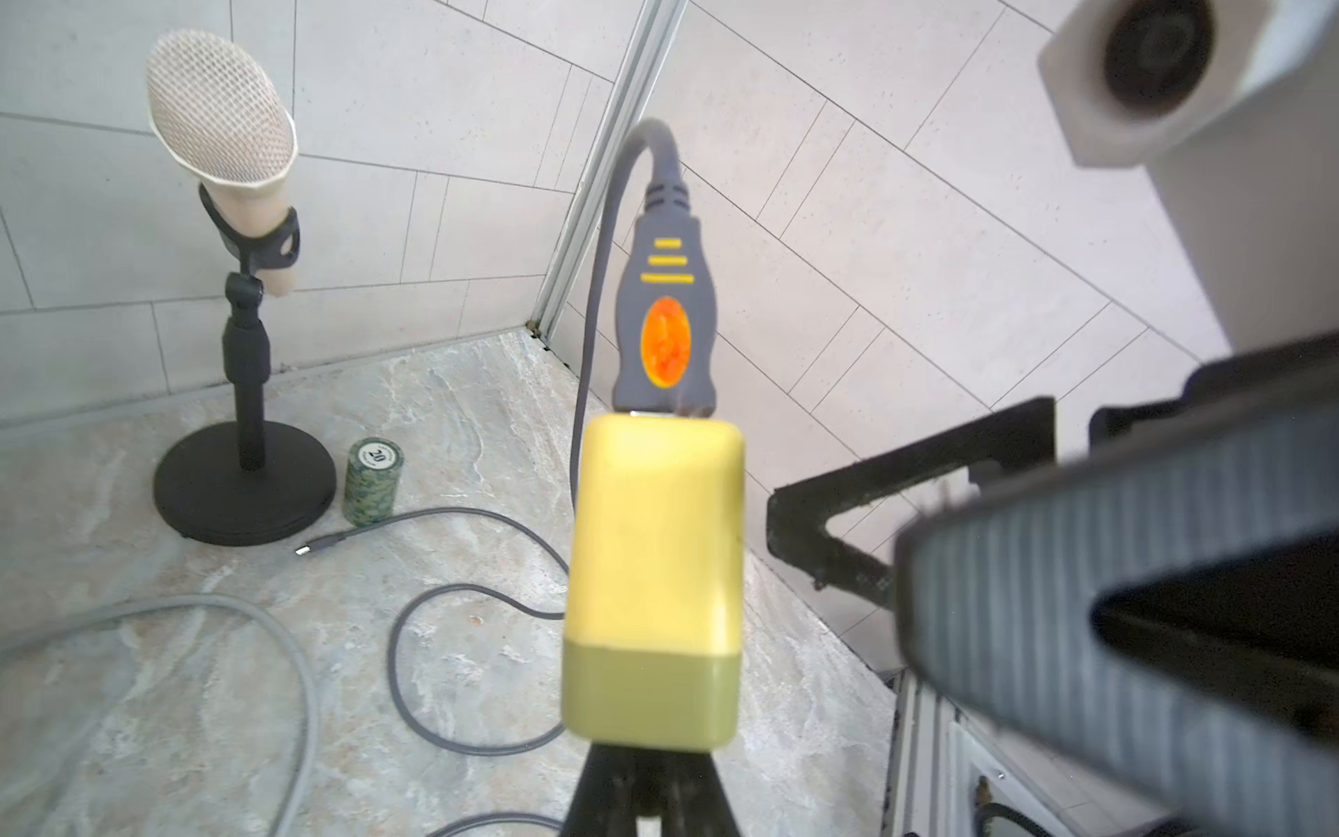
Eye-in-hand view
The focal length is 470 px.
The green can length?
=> 7.2 cm
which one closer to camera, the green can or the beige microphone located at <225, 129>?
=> the beige microphone
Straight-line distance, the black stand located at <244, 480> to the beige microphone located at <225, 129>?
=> 27.2 cm
